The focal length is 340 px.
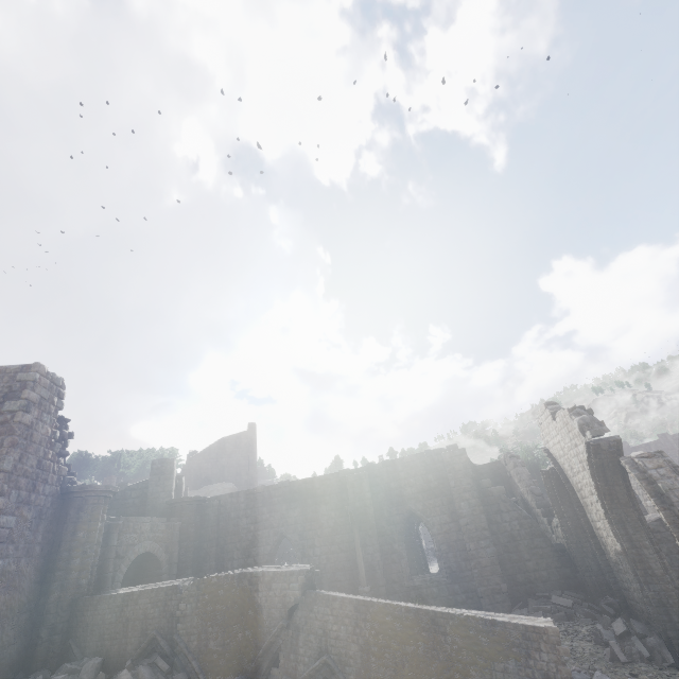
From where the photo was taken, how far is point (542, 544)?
16.1 meters

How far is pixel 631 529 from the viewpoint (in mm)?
10297

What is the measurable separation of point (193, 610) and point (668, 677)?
13.0 metres

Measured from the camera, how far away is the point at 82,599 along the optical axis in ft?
41.6

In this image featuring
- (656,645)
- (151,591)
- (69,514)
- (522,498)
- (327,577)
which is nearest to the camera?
(656,645)

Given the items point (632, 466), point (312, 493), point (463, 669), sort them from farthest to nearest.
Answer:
1. point (312, 493)
2. point (632, 466)
3. point (463, 669)

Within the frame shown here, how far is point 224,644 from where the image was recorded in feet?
32.4

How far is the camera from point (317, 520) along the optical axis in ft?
63.3

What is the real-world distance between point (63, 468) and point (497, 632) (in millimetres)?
16763

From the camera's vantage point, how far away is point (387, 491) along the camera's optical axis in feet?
62.3

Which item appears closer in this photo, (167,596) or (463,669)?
(463,669)

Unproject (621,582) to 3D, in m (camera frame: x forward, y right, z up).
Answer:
(11.60, 9.63, -8.32)

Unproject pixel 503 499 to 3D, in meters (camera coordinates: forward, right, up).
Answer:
(17.38, 8.39, -8.17)

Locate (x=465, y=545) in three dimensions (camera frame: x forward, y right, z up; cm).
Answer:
(1689, 625, -1027)

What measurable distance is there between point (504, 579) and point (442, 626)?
10197mm

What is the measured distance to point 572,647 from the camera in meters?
10.4

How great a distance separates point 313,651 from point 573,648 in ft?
26.6

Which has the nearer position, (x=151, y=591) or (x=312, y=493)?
(x=151, y=591)

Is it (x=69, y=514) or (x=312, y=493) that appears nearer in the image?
(x=69, y=514)

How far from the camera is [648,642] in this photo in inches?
381

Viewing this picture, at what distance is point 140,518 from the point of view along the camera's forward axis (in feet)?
56.6

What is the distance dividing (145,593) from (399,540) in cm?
1168

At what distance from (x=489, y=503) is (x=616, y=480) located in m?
8.09
